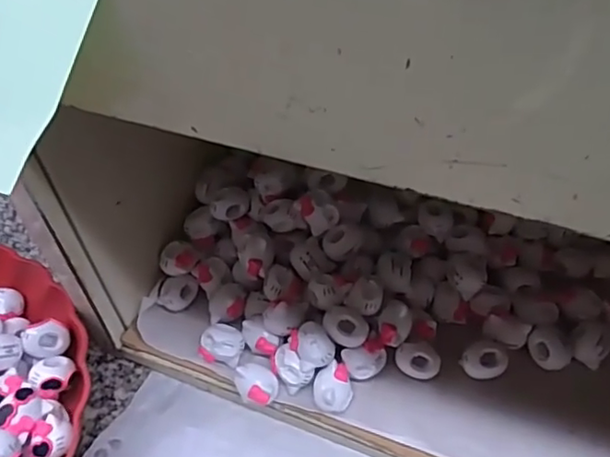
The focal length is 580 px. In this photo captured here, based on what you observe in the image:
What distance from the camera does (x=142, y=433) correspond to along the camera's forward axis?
0.333m

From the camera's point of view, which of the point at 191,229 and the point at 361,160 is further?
the point at 191,229

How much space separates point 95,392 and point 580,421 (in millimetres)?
284

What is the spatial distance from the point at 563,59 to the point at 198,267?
284mm

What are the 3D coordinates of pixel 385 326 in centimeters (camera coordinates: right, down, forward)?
(4.5, 5.5, 32.7)

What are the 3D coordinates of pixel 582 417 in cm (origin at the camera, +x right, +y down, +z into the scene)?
(15.4, 10.5, 32.1)

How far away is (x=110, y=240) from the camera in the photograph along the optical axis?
1.037 feet

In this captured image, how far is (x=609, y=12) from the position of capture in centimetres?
10.9

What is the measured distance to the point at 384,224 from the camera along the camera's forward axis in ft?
1.205

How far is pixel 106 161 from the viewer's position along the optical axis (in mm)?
291

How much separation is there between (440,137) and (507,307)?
0.779ft

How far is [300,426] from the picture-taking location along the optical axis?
1.088ft

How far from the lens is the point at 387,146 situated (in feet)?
0.501

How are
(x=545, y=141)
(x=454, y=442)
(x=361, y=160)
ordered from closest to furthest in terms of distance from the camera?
(x=545, y=141), (x=361, y=160), (x=454, y=442)

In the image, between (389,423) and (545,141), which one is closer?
(545,141)

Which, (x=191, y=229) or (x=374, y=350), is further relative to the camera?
(x=191, y=229)

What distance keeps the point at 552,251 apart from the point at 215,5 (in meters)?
0.306

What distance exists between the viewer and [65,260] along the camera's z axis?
29.0cm

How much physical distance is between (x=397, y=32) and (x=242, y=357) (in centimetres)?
25.4

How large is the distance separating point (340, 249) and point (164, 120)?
7.25 inches

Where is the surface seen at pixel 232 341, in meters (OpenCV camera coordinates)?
(-0.042, 0.066, 0.340)

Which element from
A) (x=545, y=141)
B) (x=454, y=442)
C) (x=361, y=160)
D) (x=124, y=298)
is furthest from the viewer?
(x=124, y=298)

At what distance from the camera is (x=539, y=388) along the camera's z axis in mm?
331
